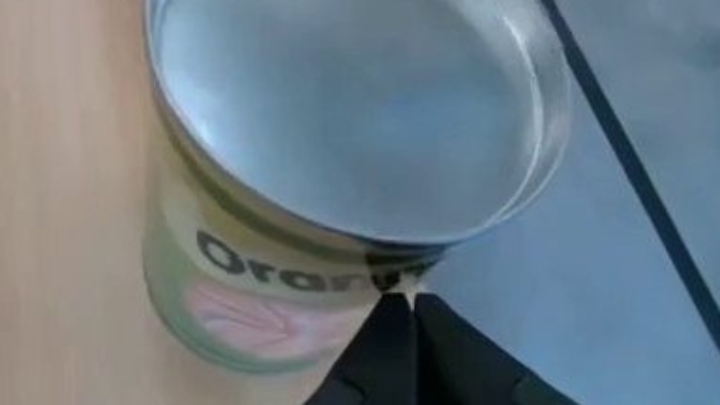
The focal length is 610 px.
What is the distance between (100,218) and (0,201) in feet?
0.08

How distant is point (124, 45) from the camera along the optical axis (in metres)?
0.19

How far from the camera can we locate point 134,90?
0.19 meters

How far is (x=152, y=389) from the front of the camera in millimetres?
151

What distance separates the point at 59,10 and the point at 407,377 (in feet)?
0.57

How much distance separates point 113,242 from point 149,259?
18mm

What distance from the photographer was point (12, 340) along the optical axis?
0.15m

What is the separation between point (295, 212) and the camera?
0.320ft

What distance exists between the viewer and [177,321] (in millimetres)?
152

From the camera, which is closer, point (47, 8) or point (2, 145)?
point (2, 145)

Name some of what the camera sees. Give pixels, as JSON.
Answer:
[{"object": "green can", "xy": [308, 120]}]

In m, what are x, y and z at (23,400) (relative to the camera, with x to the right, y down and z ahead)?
(-0.081, 0.048, 0.141)

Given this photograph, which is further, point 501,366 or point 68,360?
point 68,360

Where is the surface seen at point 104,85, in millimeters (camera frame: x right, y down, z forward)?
(-78, -36, 184)

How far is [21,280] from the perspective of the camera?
0.15m

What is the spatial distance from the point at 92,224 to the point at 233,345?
0.06 metres

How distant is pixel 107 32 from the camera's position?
19.3 centimetres

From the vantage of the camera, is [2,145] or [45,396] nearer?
[45,396]
